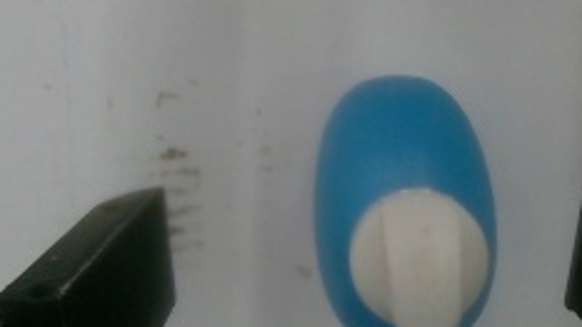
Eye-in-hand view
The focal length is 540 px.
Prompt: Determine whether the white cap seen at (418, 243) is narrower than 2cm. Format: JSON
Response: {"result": false}

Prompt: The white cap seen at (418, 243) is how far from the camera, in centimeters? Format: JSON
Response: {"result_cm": 12.0}

